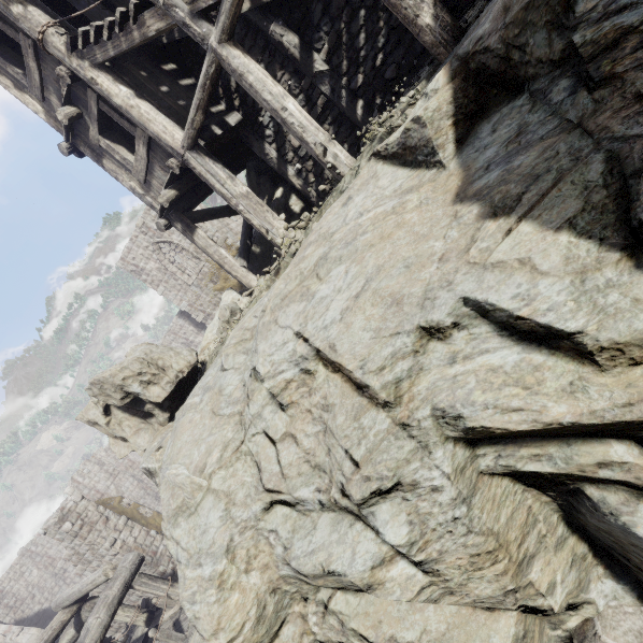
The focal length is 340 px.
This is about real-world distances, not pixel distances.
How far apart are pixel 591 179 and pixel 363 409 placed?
269 centimetres

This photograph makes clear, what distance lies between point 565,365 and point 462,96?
307 cm

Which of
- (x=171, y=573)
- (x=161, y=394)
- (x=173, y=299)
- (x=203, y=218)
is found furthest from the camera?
(x=173, y=299)

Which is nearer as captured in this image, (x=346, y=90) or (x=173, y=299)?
(x=346, y=90)

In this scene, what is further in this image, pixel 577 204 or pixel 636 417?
pixel 577 204

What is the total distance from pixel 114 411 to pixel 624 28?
1030cm

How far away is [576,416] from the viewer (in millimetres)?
2289

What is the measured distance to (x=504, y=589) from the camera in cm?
311

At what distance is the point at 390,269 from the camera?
3.50 m

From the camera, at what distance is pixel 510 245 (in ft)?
8.92

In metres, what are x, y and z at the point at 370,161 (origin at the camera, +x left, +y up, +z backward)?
(-0.66, 2.17, -4.60)

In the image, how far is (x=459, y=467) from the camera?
3.03 m

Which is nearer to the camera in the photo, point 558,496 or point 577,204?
point 577,204

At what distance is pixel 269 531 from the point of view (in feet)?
14.8

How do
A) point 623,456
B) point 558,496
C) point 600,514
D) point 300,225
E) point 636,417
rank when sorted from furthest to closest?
point 300,225
point 558,496
point 600,514
point 623,456
point 636,417

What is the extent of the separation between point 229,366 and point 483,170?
14.6 feet

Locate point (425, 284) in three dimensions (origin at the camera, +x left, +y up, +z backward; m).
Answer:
(-0.94, 0.34, -3.11)

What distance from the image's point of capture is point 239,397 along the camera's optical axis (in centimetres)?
532

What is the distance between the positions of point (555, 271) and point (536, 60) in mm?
2160

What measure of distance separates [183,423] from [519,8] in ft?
22.6

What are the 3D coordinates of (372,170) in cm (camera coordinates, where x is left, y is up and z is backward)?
(-68, 202, -454)

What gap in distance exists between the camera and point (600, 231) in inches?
96.5

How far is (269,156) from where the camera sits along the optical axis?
901 cm
